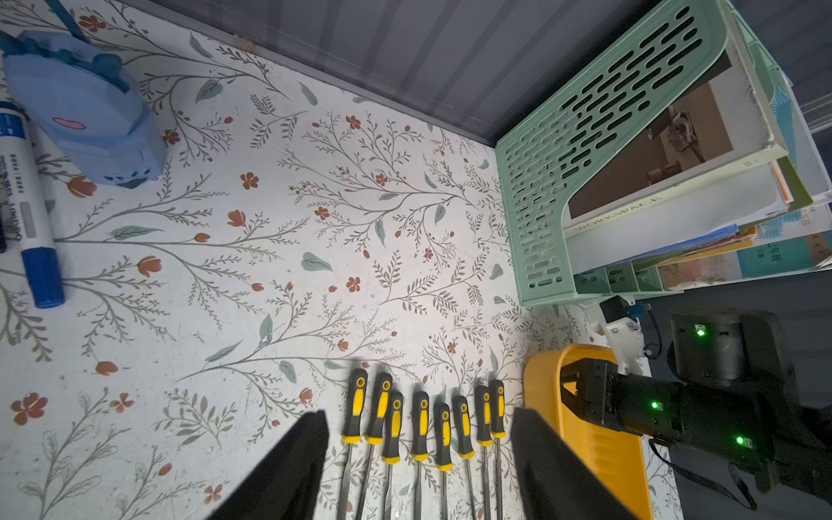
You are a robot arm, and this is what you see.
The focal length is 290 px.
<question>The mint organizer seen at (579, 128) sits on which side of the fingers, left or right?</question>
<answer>right</answer>
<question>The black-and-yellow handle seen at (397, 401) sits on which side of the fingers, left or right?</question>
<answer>left</answer>
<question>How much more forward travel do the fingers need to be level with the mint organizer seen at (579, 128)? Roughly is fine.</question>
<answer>approx. 0.33 metres</answer>
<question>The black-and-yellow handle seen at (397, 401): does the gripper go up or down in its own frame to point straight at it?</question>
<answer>down</answer>
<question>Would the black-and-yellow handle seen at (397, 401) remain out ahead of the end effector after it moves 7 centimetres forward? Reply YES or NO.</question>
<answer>YES</answer>
